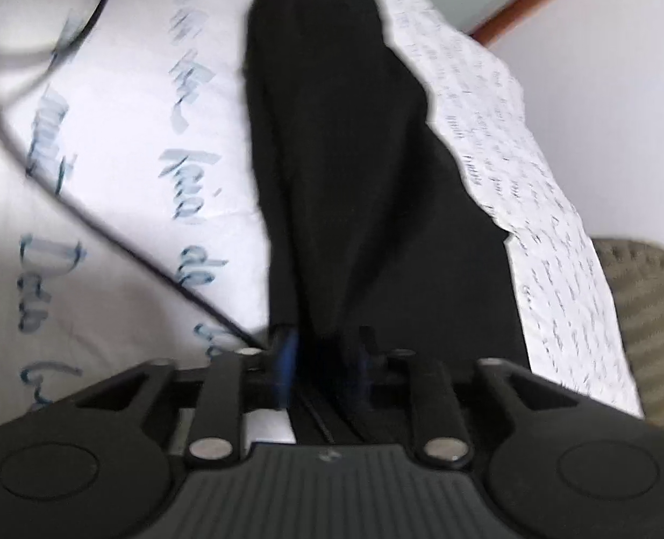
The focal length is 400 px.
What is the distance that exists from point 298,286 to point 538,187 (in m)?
0.53

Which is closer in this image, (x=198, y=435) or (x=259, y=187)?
(x=198, y=435)

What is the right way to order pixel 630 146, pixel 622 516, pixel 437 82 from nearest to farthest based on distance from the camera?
1. pixel 622 516
2. pixel 437 82
3. pixel 630 146

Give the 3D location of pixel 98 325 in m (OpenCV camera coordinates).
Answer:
(-0.079, 0.020, 0.119)

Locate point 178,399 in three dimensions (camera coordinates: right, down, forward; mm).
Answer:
(-36, 31, 87)

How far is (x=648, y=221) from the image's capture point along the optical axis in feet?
2.74

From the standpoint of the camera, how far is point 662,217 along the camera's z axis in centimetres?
80.6

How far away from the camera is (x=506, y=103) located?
0.70 meters

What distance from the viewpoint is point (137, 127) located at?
0.531ft

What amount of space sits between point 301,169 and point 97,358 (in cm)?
12.5

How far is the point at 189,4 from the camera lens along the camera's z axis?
221 mm

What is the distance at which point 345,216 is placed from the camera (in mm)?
187

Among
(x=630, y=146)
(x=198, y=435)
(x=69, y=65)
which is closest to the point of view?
(x=198, y=435)

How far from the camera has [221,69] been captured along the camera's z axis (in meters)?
0.21

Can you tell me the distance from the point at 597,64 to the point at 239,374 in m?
1.33

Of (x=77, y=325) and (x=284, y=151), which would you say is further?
(x=284, y=151)

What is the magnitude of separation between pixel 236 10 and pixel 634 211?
1092mm

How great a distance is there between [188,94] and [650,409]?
122.7 cm

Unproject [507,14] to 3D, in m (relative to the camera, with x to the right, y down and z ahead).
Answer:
(0.617, -0.900, 1.108)

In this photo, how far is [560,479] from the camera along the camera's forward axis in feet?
0.16

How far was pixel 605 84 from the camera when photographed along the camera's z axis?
89.7cm

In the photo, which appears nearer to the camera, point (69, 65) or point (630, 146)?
point (69, 65)

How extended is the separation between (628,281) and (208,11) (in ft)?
3.59
